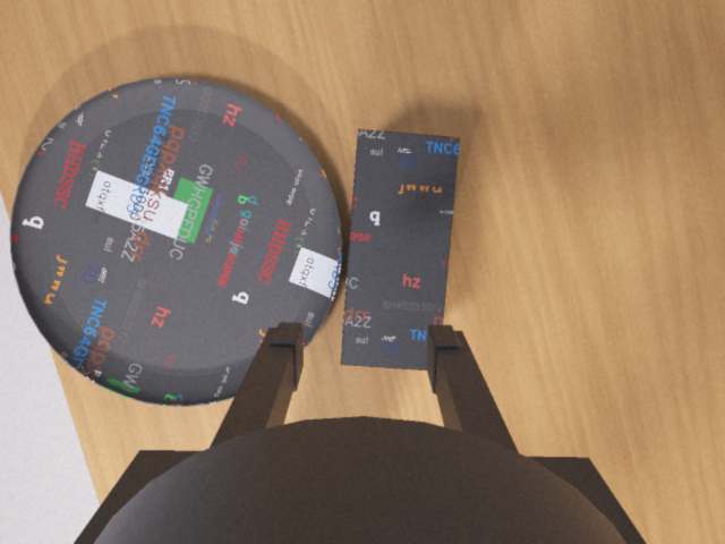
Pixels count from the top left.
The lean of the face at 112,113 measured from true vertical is 69 degrees.
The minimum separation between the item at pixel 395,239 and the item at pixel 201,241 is 0.4 centimetres.
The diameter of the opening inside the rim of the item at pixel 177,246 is 22.2 centimetres.
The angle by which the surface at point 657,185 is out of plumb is 90 degrees.
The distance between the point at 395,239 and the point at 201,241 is 15.9 centimetres.
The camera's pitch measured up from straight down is 5 degrees.
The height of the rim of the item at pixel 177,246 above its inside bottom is 1.3 centimetres.
